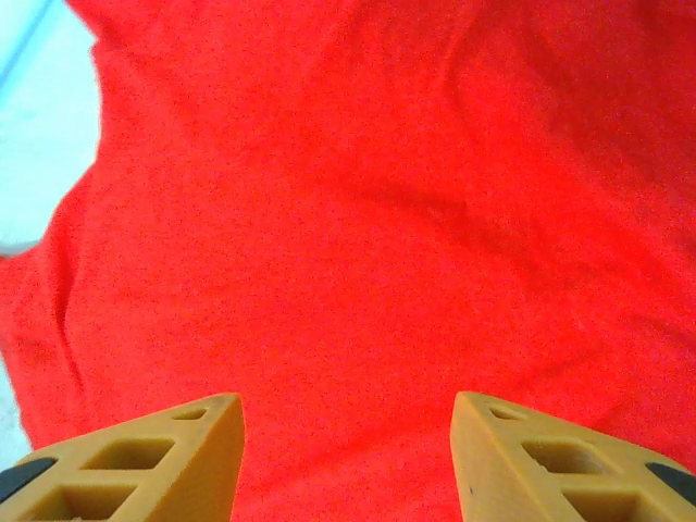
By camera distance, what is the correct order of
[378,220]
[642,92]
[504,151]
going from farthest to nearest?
[378,220] > [504,151] > [642,92]

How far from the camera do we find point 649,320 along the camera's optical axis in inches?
6.04

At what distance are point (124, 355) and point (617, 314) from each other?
0.313m

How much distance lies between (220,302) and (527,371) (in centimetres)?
17.4

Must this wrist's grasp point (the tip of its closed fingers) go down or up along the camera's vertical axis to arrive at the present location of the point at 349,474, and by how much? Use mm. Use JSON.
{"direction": "down", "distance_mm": 78}

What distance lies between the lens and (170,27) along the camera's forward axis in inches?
10.11

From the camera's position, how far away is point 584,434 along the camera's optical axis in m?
0.072

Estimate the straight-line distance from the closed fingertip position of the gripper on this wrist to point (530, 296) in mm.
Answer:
110

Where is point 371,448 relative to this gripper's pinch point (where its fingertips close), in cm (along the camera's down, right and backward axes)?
(6.2, 1.2, -12.1)

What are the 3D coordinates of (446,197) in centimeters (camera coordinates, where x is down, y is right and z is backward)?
(-2.6, 4.4, -18.5)

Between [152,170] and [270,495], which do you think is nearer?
[270,495]

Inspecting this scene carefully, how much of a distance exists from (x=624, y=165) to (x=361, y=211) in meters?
0.108

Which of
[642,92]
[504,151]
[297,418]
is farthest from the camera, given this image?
[297,418]

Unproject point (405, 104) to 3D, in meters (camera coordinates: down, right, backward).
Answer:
(-0.068, 0.026, -0.190)

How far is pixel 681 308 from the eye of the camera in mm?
148

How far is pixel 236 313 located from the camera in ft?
0.830

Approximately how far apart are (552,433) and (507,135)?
0.423 ft

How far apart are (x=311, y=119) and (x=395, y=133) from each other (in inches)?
1.84

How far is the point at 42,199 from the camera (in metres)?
0.362

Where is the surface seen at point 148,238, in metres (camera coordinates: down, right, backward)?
(-0.014, -0.136, -0.294)

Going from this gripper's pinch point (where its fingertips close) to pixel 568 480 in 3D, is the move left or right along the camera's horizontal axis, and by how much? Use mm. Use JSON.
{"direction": "right", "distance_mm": 30}

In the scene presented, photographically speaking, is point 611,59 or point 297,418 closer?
point 611,59

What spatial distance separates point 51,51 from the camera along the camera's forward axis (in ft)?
1.076

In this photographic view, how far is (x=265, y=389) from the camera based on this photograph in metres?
0.243

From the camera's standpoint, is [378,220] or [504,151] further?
[378,220]

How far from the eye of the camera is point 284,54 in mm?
218

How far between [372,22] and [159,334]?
0.769 feet
